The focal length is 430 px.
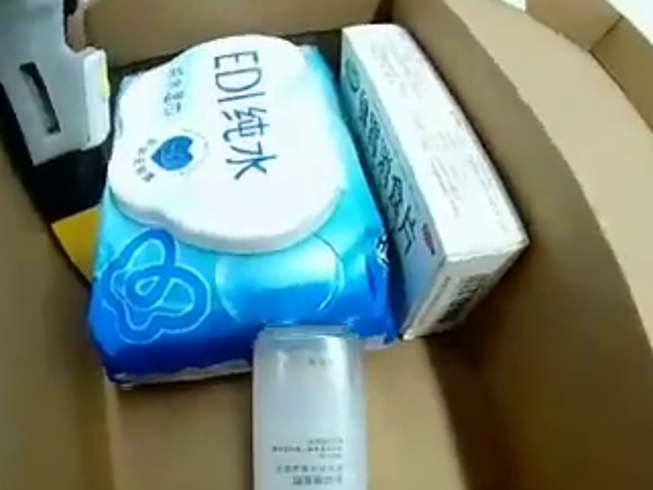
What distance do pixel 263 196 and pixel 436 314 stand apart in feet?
0.235

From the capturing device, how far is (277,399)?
10.0 cm

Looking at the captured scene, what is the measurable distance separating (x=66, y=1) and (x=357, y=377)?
13.6 centimetres

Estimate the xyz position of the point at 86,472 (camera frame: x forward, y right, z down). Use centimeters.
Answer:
(11.3, -8.1, 7.4)

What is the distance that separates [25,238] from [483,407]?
0.174 metres

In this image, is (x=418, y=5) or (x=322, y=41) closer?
(x=418, y=5)

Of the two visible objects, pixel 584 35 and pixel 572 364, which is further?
pixel 584 35

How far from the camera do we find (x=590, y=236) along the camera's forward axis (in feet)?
0.298

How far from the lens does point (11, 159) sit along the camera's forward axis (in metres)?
0.112

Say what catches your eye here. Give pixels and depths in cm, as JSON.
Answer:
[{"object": "white carton", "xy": [430, 171], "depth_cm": 12.5}, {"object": "open cardboard shoe box", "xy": [23, 446], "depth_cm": 8.5}, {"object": "silvery tube", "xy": [308, 466], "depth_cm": 9.3}]

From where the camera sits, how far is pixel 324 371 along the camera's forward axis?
10.2cm

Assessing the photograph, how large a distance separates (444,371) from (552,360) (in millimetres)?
59

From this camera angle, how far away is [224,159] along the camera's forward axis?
0.420 feet

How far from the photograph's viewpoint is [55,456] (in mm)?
99

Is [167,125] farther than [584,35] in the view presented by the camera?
No

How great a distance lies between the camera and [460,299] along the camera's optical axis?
137 mm

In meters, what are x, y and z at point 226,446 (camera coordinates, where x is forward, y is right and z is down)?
(0.139, -0.036, 0.072)

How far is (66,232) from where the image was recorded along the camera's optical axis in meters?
0.131
